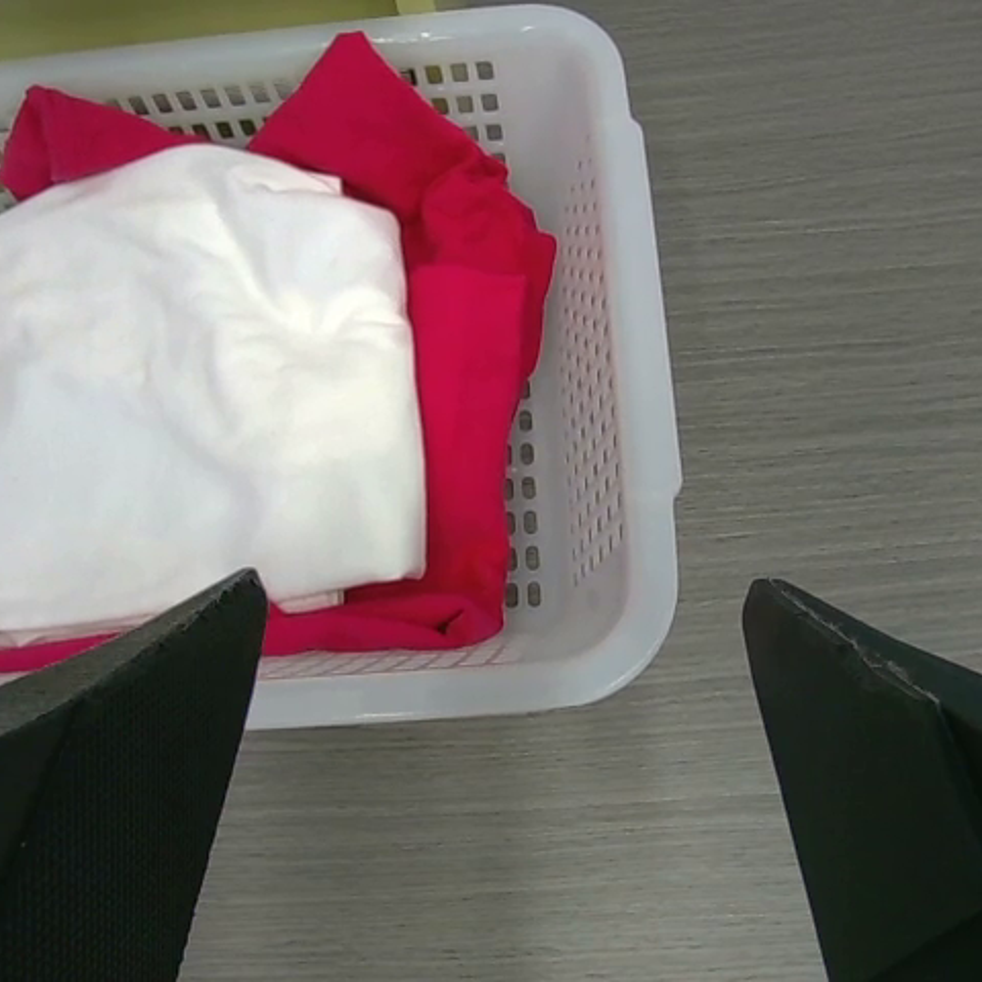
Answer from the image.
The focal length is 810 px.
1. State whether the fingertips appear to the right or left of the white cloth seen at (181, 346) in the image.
Right
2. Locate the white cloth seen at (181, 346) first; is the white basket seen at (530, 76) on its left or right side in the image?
Right
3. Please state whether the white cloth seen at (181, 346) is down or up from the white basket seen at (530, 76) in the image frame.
Down
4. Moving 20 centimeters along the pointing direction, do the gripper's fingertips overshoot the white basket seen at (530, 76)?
No
